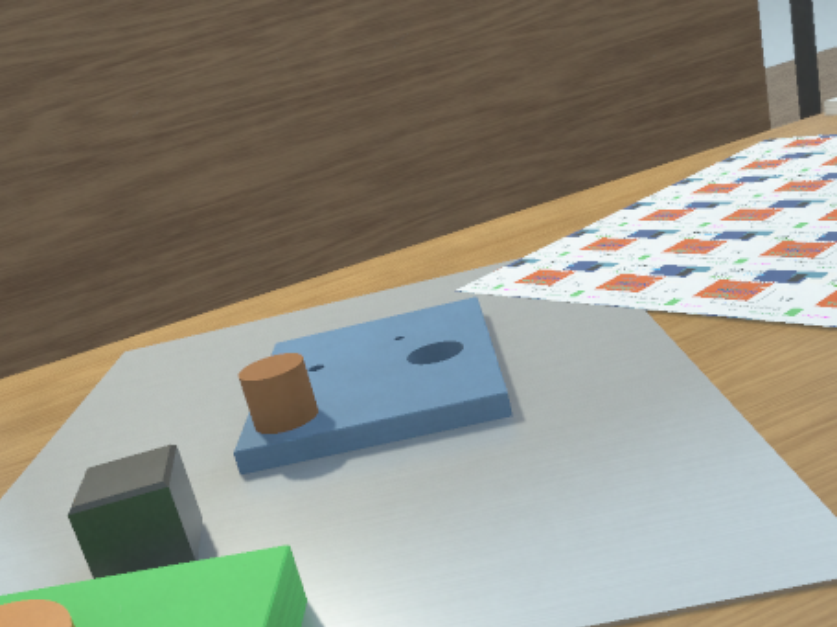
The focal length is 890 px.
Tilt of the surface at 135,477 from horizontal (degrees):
0
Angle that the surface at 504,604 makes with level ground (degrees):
0
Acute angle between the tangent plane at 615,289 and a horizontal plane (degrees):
0
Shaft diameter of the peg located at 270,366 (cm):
2.4
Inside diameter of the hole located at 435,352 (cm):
2.3
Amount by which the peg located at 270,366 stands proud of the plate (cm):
2.1
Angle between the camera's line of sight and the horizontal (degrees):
17
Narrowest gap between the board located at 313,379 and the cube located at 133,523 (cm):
3.0
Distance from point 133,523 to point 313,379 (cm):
12.2
